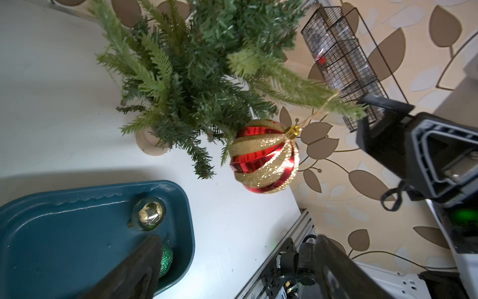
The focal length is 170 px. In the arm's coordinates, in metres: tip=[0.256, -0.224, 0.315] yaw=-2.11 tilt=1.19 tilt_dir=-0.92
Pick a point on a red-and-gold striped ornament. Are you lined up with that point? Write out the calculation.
Red-and-gold striped ornament: at (265, 156)
Going straight down, the gripper lands at: (117, 258)
Offset right in the image ≈ 0.052 m
Offset up in the image ≈ 0.081 m
Image right, in the arm's axes = (cos(yaw), sin(yaw)) = (cos(-2.11), sin(-2.11)) = (-0.513, -0.858)
Image up, in the arm's axes = (-sin(yaw), cos(yaw)) = (0.858, -0.513)
Move = offset right × image right + offset up × image up = 0.052 × (-0.513, -0.858) + 0.081 × (0.858, -0.513) = (0.043, -0.086) m
Goal = tip + move = (0.256, -0.224) + (0.043, -0.086) = (0.299, -0.310) m
Length of the move = √(0.043² + (-0.086)²) = 0.096 m
Lined up (within 0.02 m)? 0.096 ≥ 0.02, so no
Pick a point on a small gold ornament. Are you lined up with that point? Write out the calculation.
Small gold ornament: at (149, 213)
Going straight down, the gripper lands at: (117, 258)
Offset right in the image ≈ 0.020 m
Offset up in the image ≈ 0.064 m
Image right, in the arm's axes = (cos(yaw), sin(yaw)) = (cos(-2.11), sin(-2.11)) = (-0.513, -0.858)
Image up, in the arm's axes = (-sin(yaw), cos(yaw)) = (0.858, -0.513)
Move = offset right × image right + offset up × image up = 0.020 × (-0.513, -0.858) + 0.064 × (0.858, -0.513) = (0.045, -0.050) m
Goal = tip + move = (0.256, -0.224) + (0.045, -0.050) = (0.301, -0.274) m
Length of the move = √(0.045² + (-0.050)²) = 0.067 m
Lined up (within 0.02 m)? 0.067 ≥ 0.02, so no
